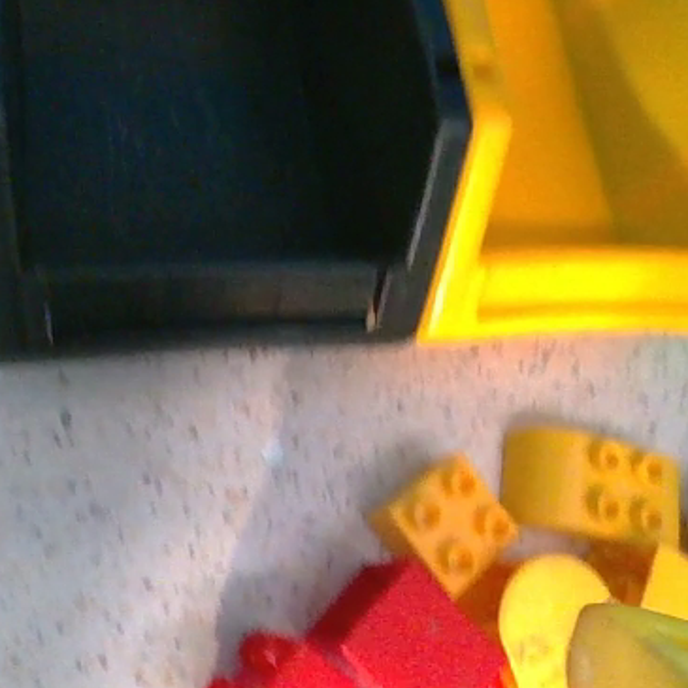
In a horizontally flipped print of this photo, which half, left or right, should you tell a friend to check for the part of the yellow bin @ [587, 281]?
Answer: left
To centre the black bin @ [210, 308] in view, should the wrist camera pan left or right?
Answer: left
